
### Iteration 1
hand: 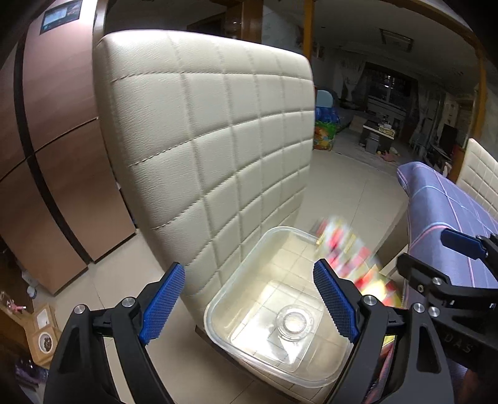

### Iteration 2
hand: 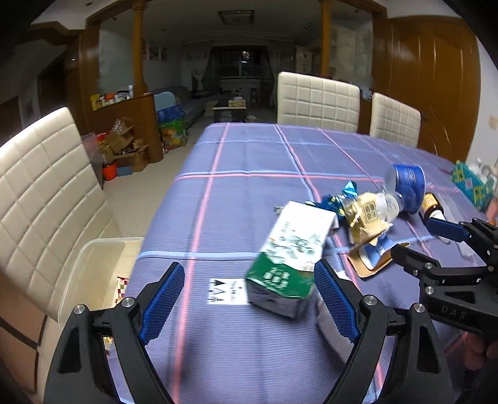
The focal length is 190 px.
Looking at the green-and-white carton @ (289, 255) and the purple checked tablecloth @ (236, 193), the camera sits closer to the green-and-white carton.
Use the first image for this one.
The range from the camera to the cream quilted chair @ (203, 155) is 7in.
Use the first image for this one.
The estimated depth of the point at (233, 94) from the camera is 7in.
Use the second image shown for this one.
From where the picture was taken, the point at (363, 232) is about 6in away.
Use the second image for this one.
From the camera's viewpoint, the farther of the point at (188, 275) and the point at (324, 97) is the point at (324, 97).
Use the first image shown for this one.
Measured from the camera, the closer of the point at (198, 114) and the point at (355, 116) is the point at (198, 114).
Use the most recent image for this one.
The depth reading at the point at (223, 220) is 9in.
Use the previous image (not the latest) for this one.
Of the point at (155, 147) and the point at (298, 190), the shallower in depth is the point at (155, 147).
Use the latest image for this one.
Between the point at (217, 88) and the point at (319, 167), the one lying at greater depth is the point at (217, 88).
